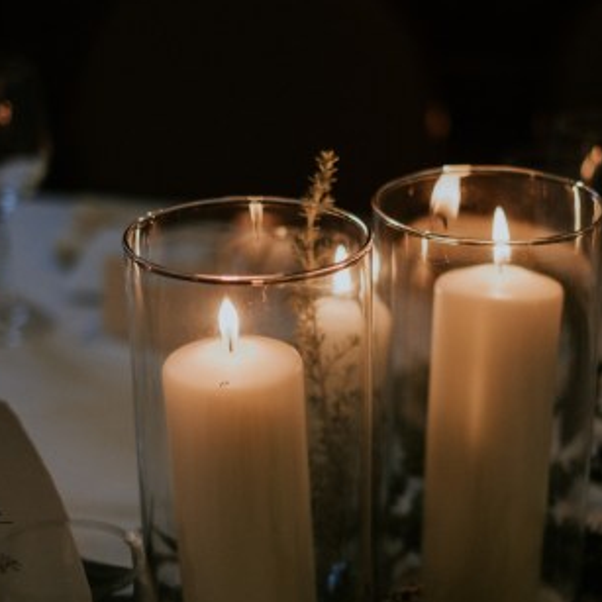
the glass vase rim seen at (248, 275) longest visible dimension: 12 centimetres.
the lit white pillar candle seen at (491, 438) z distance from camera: 113 centimetres.
